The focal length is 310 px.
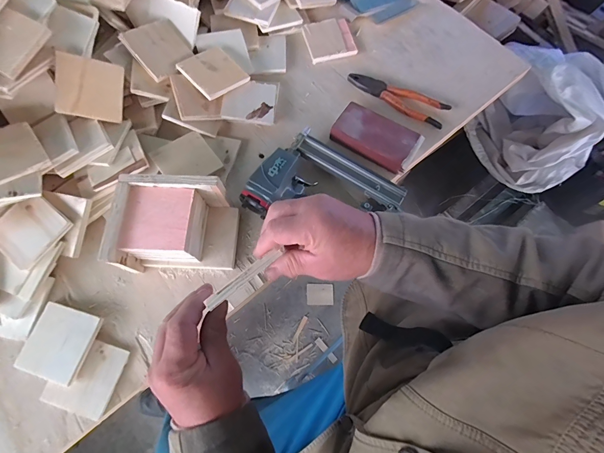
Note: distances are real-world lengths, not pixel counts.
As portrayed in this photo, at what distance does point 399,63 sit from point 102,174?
1.947ft

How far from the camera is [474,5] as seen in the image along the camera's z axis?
99.1cm

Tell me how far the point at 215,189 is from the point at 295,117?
237mm

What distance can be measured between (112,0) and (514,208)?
1223 millimetres

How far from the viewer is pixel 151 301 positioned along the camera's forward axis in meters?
0.47

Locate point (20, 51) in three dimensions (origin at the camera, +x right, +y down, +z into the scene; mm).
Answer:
(-426, -265, 465)

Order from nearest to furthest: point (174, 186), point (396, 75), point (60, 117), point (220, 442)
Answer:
point (220, 442) → point (174, 186) → point (60, 117) → point (396, 75)

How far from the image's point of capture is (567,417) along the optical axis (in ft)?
0.61

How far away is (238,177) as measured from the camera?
0.55m

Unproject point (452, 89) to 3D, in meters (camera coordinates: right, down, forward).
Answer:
(0.291, -0.264, 0.592)

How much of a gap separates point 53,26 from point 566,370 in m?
0.77

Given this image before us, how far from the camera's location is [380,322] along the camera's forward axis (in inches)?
18.50

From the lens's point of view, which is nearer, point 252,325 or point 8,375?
point 8,375

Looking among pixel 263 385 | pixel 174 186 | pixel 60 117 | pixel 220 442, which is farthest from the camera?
pixel 263 385

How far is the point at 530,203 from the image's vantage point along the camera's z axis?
1.04m

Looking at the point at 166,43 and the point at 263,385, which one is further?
the point at 263,385

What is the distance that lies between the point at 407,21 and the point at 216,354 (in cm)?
72.9

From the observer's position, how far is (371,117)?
541 millimetres

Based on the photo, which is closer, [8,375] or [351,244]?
[351,244]

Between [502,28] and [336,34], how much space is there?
796 millimetres

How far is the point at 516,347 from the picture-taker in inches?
8.57

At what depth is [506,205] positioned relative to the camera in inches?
41.67

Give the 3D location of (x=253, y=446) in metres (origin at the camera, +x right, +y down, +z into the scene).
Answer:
(-0.046, 0.210, 0.293)
